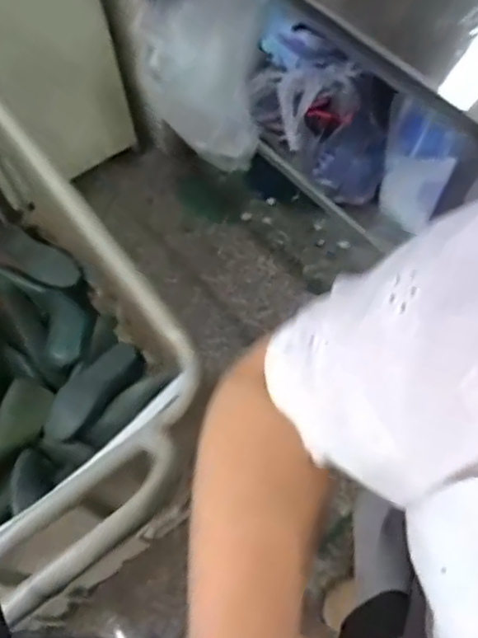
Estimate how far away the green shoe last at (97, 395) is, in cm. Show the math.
Edge pixels: (44, 438), (135, 348)
True span ~ 25.6 cm
Span in the image = sqrt((135 - 44)**2 + (438 - 348)**2) = 128 px
Focal length ~ 590 px
Distance = focal length * true span / span in the image = 590 * 25.6 / 128 = 118.0 cm
